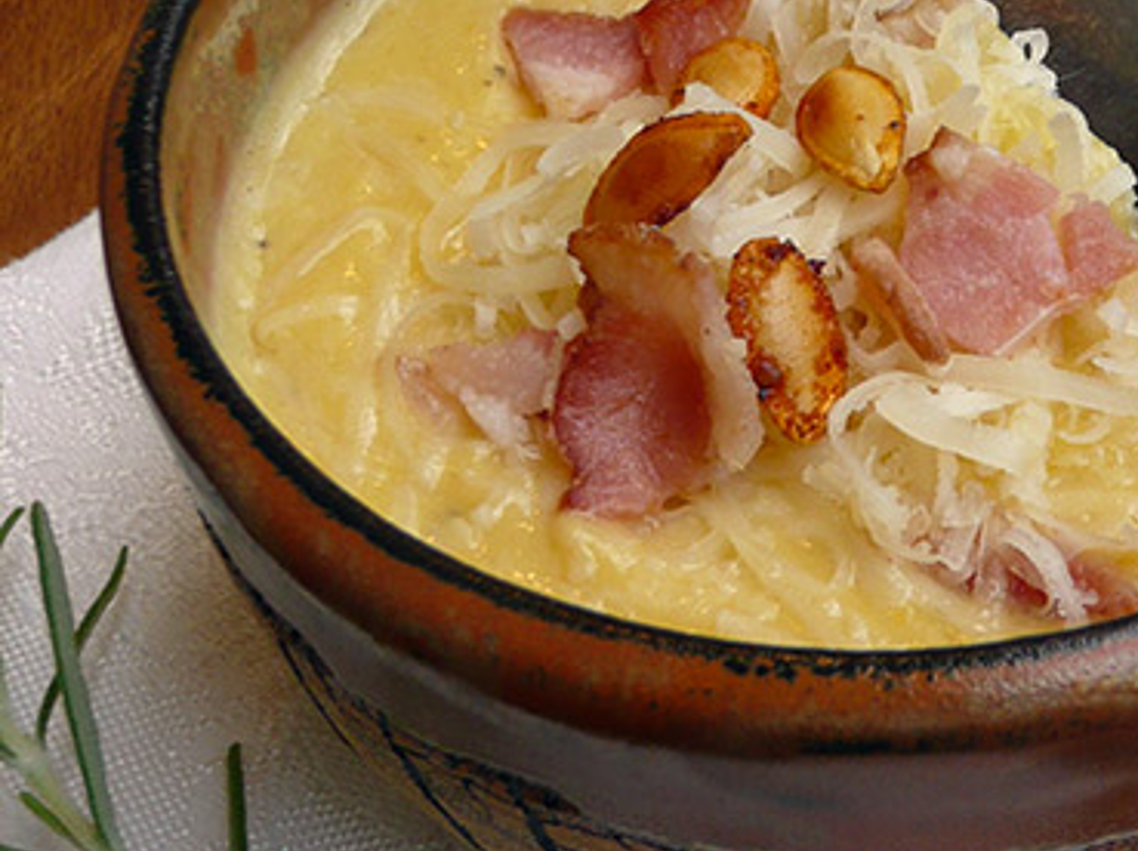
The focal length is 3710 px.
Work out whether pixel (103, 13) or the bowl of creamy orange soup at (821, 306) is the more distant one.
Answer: Pixel (103, 13) lies farther out.
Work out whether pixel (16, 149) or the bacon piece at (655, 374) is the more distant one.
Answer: Pixel (16, 149) lies farther out.
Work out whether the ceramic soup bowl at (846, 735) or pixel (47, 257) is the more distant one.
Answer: Pixel (47, 257) lies farther out.
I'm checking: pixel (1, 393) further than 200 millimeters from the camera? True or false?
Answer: true
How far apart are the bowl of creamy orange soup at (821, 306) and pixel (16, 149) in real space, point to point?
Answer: Just about 13.5 centimeters.
